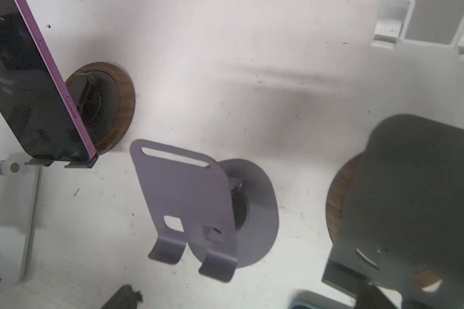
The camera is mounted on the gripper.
**Question:** am I lined up on the bare grey phone stand at pixel x=220, y=196 to within 5cm
Answer yes or no.
**Answer:** Yes.

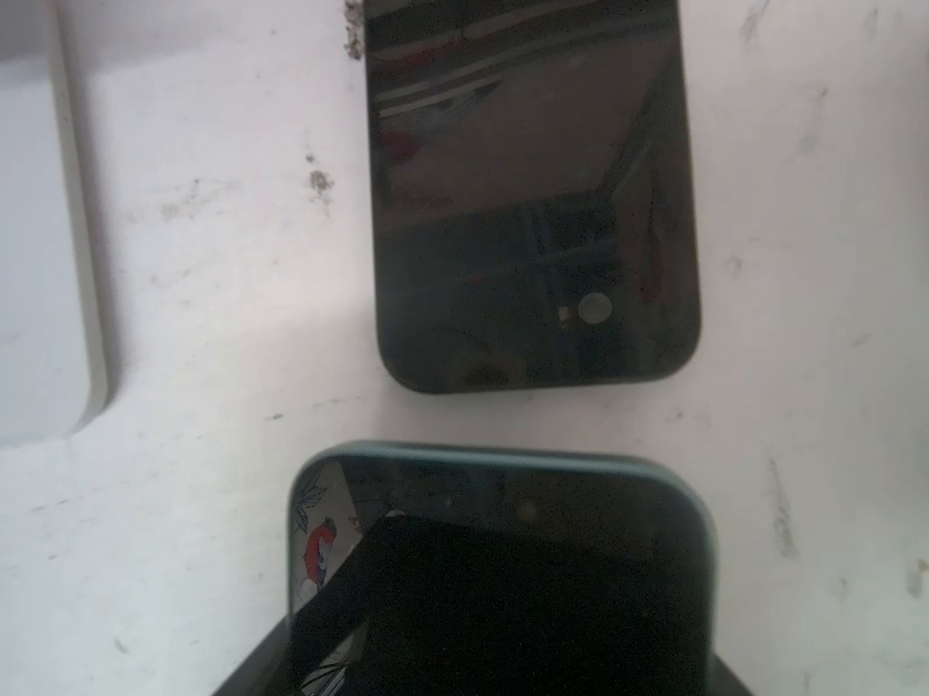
**Question:** am I lined up on the phone at pixel x=530, y=153 to within 5cm
Answer yes or no.
**Answer:** No.

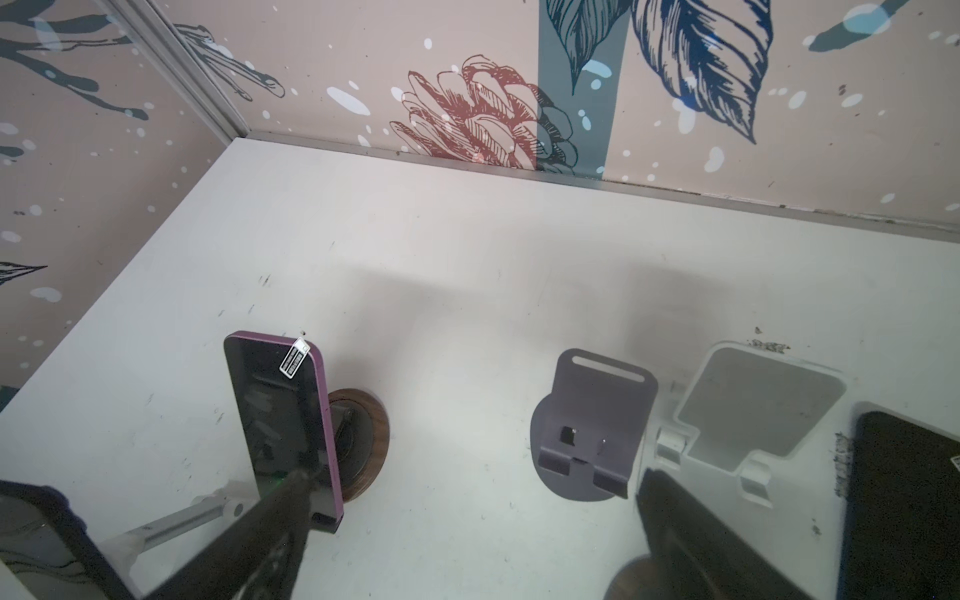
**Question:** am I lined up on the bare grey phone stand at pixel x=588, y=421 to within 4.3cm
Answer yes or no.
**Answer:** No.

